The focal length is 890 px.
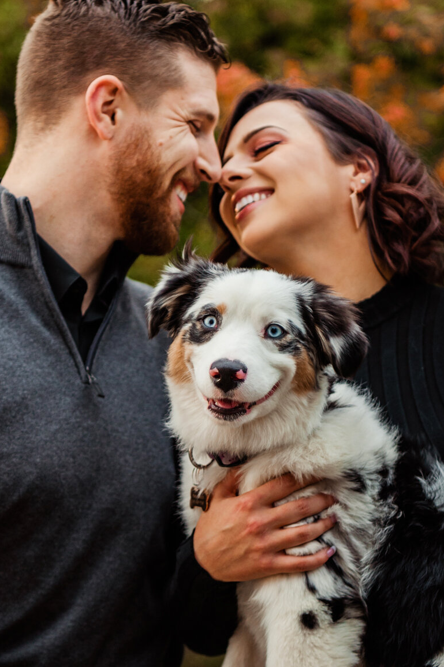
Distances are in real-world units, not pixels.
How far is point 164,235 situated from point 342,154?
0.67 meters

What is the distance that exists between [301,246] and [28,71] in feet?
3.75

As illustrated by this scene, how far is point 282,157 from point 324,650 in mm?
1542

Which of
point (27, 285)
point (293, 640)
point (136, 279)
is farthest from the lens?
point (136, 279)

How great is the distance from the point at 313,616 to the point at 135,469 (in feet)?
2.43

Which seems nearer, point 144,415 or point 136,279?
point 144,415

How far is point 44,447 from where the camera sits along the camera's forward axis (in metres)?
2.57

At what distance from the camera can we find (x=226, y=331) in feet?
8.07

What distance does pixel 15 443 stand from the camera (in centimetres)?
254

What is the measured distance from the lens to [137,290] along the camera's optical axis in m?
3.31

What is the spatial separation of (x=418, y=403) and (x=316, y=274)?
61 centimetres

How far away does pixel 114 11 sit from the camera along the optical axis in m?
3.08

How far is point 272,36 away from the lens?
6.02m

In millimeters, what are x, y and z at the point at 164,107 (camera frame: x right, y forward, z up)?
(-196, 3029, 773)

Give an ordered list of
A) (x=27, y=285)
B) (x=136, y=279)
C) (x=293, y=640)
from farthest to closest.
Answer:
(x=136, y=279)
(x=27, y=285)
(x=293, y=640)

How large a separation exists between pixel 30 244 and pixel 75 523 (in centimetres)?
87

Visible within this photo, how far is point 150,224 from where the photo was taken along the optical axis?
3049mm

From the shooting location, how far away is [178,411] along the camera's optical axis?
2.68m

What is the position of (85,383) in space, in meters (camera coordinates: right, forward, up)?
(-0.42, 2.71, -0.15)

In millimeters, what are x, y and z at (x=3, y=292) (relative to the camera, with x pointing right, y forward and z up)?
(-663, 2691, 124)

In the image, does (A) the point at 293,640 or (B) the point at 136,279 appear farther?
(B) the point at 136,279

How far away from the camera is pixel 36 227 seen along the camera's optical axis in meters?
2.92
